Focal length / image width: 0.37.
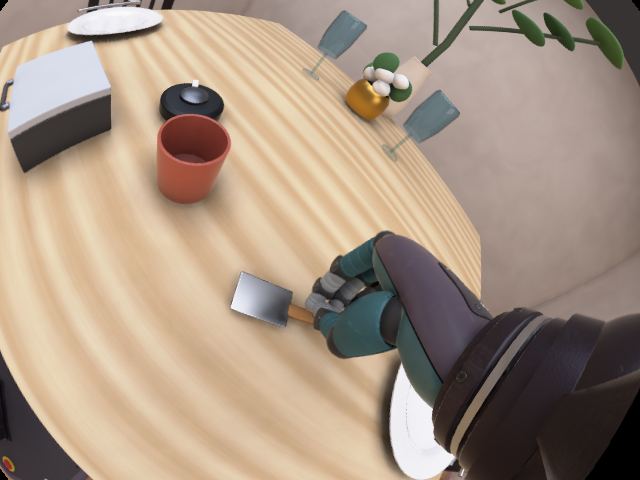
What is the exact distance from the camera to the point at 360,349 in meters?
0.10

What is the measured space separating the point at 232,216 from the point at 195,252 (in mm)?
56

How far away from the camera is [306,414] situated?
7.03 inches

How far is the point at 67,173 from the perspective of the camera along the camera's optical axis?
13.1 centimetres

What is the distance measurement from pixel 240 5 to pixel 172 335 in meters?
3.15

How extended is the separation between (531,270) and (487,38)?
6.771 feet

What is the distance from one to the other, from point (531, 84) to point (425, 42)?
34.72 inches

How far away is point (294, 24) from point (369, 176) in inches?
92.55

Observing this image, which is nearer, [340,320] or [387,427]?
[340,320]

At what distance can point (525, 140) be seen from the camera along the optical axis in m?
1.22

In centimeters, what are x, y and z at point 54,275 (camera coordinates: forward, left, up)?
(10.2, 21.5, -2.9)

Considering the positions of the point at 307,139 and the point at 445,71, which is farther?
the point at 445,71

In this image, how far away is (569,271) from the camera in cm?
136.1

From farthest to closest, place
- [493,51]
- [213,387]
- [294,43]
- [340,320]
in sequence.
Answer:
1. [493,51]
2. [294,43]
3. [213,387]
4. [340,320]

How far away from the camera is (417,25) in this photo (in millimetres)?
1192

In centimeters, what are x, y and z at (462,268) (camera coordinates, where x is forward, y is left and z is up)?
(51.5, -35.5, -7.1)

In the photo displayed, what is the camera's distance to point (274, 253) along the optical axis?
9.47 inches

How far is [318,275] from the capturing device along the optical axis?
0.26 meters

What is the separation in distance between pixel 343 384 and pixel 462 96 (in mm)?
1996

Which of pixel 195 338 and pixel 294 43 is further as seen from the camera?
pixel 294 43

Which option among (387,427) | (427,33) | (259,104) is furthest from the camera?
(427,33)

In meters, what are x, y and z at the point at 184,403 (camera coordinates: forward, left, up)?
(0.130, 0.104, -0.125)

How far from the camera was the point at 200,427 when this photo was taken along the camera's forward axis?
0.13 meters
